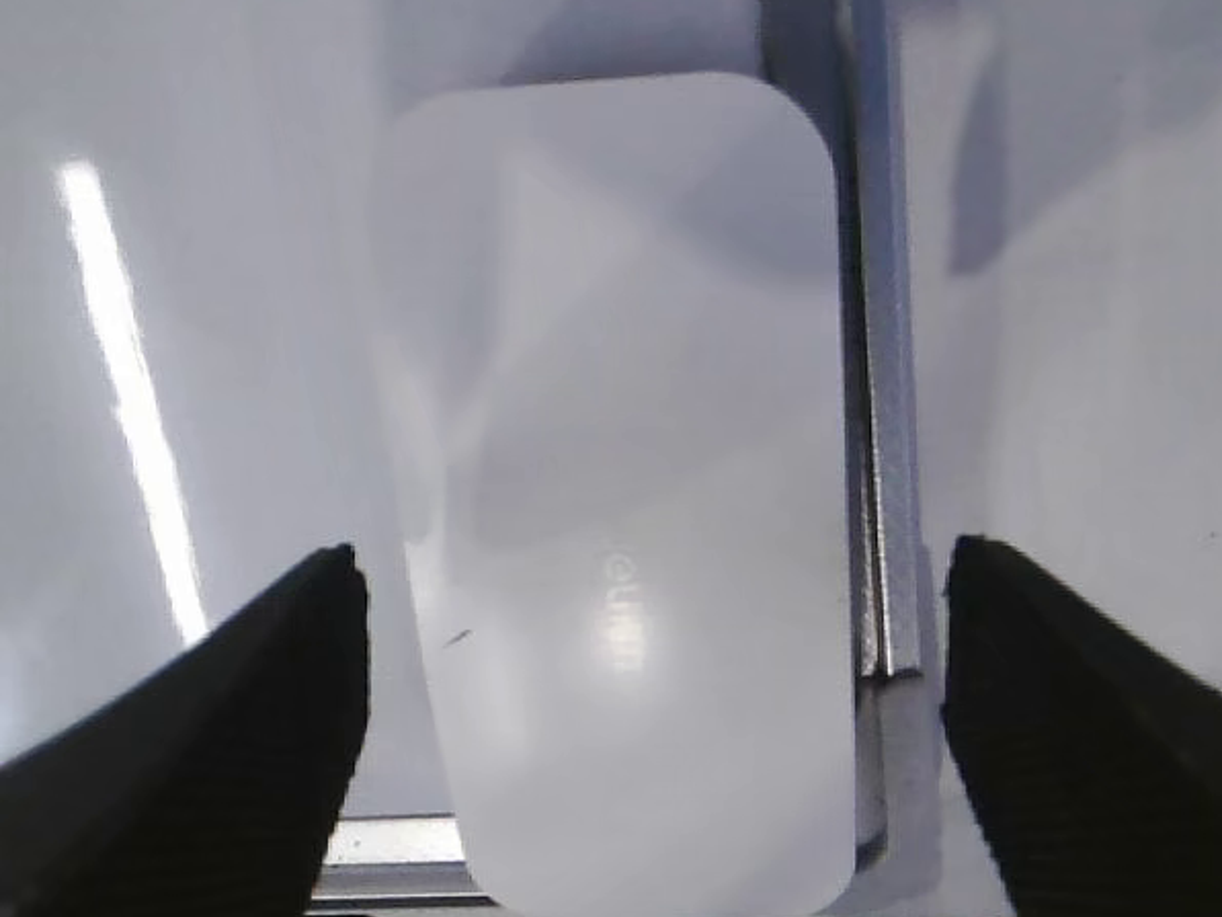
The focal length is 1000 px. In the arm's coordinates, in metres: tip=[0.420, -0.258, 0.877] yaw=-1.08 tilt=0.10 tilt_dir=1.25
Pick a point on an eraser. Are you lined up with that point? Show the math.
Eraser: pixel (616, 493)
Spot straight below the gripper: (656, 542)
Offset right in the image ≈ -0.005 m
Offset up in the image ≈ 0.007 m
Image right, in the arm's axes = (cos(yaw), sin(yaw)) = (cos(-1.08), sin(-1.08)) = (0.471, -0.882)
Image up, in the arm's axes = (-sin(yaw), cos(yaw)) = (0.882, 0.471)
Move = offset right × image right + offset up × image up = -0.005 × (0.471, -0.882) + 0.007 × (0.882, 0.471) = (0.004, 0.008) m
New position = tip + move = (0.420, -0.258) + (0.004, 0.008) = (0.424, -0.250) m
Distance to move = √(0.004² + 0.008²) = 0.009 m
Lined up (within 0.02 m)? 0.009 < 0.02, so yes
